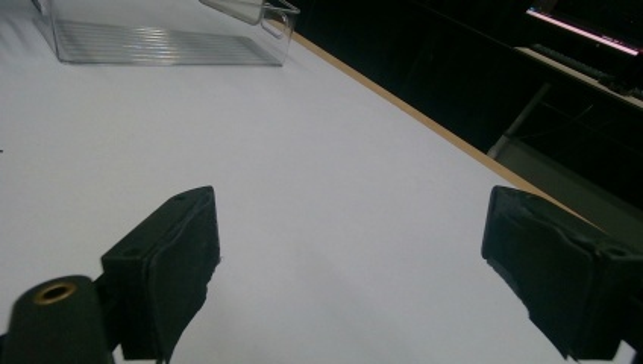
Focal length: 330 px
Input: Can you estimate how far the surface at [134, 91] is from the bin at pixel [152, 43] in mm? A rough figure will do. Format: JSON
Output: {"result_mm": 118}
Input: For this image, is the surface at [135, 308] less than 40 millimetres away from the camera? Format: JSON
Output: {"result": false}
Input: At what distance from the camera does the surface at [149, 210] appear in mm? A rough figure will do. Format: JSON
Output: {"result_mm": 196}
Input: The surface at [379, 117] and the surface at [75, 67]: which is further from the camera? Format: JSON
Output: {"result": "surface at [379, 117]"}
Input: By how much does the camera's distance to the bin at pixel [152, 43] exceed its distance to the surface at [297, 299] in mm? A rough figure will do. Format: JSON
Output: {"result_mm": 189}
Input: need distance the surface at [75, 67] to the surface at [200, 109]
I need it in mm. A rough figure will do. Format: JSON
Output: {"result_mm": 111}
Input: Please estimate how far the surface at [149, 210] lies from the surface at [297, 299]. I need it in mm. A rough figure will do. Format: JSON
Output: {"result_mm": 103}
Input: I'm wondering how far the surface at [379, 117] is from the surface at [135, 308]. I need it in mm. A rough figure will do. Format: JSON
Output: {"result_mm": 392}
